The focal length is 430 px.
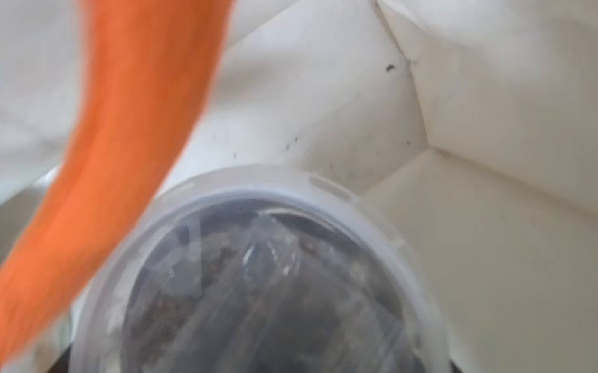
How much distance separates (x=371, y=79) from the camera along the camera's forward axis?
215mm

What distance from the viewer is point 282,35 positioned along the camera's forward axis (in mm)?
222

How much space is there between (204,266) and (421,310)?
0.04 m

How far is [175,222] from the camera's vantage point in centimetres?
8.1

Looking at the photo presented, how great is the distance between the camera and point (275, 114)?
0.22 meters

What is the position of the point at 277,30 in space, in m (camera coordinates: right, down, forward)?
(-0.012, -0.078, 0.223)

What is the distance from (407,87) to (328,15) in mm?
54

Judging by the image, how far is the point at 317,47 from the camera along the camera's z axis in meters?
0.22

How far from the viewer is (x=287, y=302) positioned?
0.08 m

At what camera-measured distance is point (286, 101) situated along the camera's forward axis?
217mm

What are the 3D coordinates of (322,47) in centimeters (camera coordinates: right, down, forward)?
(1.2, -6.8, 22.0)

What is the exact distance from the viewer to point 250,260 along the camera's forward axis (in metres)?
0.08

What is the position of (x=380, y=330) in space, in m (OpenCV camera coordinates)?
(0.013, 0.022, 0.082)

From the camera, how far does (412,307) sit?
0.08 m
